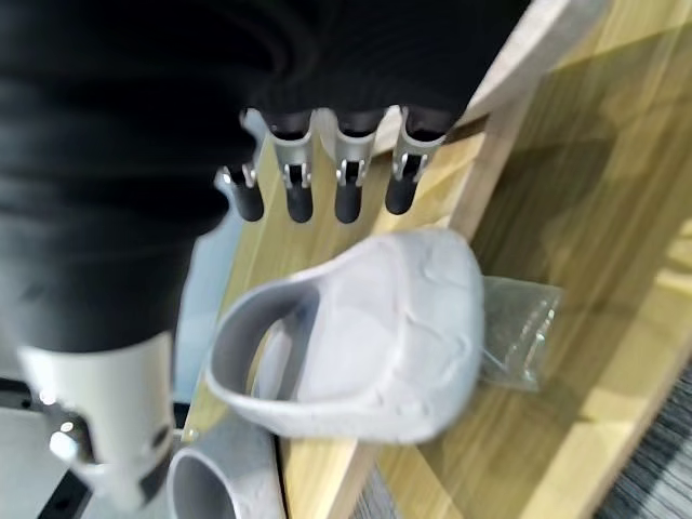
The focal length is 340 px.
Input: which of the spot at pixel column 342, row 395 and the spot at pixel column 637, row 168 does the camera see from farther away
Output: The spot at pixel column 637, row 168
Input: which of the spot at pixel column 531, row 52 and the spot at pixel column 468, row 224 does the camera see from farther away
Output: The spot at pixel column 468, row 224
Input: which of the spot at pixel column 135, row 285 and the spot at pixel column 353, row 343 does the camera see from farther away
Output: The spot at pixel column 353, row 343
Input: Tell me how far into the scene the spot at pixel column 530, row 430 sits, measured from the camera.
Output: 26.1 cm
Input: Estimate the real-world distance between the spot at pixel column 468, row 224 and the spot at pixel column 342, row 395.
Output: 8.7 cm
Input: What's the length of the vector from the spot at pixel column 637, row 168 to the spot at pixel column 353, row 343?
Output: 25.2 cm
